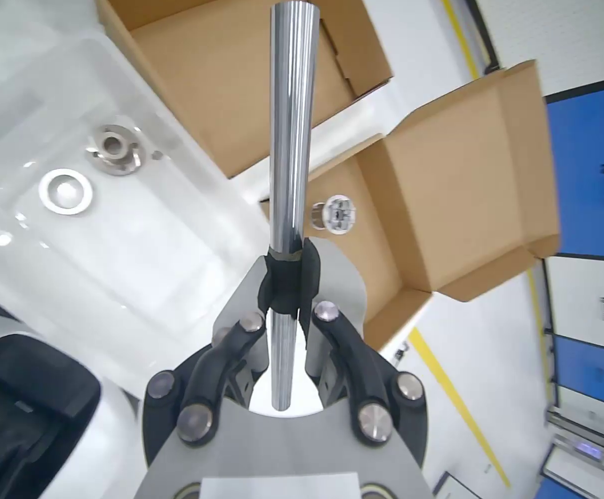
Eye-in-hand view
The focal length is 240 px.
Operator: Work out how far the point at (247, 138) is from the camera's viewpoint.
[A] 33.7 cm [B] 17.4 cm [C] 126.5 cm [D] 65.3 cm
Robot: A
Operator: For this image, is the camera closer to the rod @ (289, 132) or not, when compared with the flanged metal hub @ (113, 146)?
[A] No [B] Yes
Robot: B
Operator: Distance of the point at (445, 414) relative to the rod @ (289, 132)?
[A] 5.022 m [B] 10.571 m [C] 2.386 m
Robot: C
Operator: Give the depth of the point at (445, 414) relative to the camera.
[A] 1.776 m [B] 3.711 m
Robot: A
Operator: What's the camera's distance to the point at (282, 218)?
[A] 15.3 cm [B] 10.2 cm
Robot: B
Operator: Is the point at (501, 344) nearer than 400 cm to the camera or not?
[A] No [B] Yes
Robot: B
